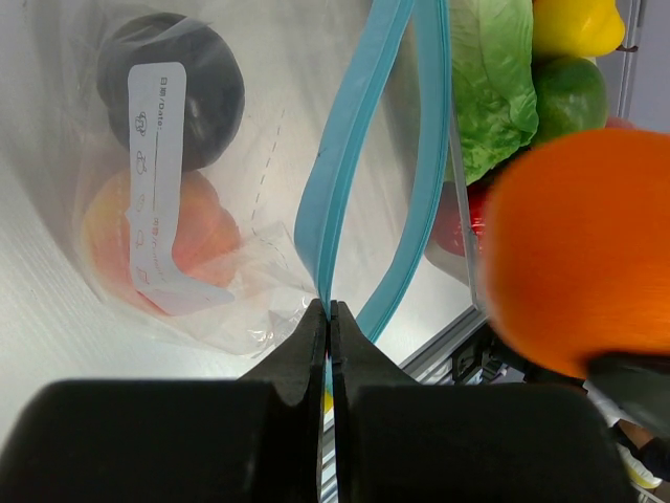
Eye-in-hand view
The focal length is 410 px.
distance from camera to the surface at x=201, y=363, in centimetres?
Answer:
30.3 cm
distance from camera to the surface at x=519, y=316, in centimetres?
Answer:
12.6 cm
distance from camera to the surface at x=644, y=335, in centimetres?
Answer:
10.1 cm
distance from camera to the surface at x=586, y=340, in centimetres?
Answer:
11.1 cm
